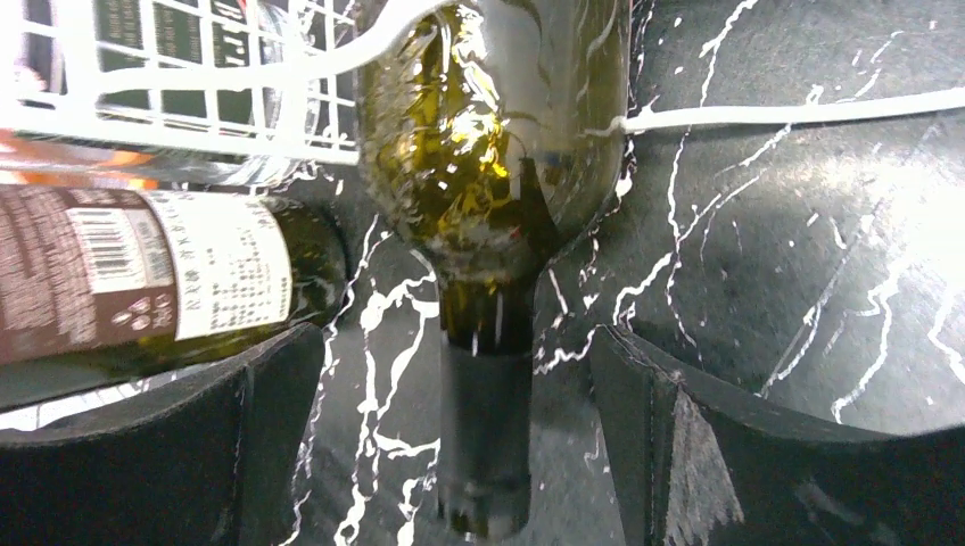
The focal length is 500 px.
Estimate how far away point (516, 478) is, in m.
0.139
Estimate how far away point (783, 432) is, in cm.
6.5
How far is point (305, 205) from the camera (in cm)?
24.0
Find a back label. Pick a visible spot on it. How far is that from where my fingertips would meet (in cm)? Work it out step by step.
Where the fingertips would meet: at (457, 336), depth ≈ 14.9 cm
Back label: at (216, 278), depth ≈ 18.4 cm
Forward = object depth − fingertip depth = 18.4 − 14.9 = 3.5 cm
Right of the fingertips ≈ -9.2 cm
Down from the fingertips ≈ -1.8 cm
Total distance = √(forward² + right² + down²) = √(3.5² + (-9.2)² + (-1.8)²) = 10.0 cm
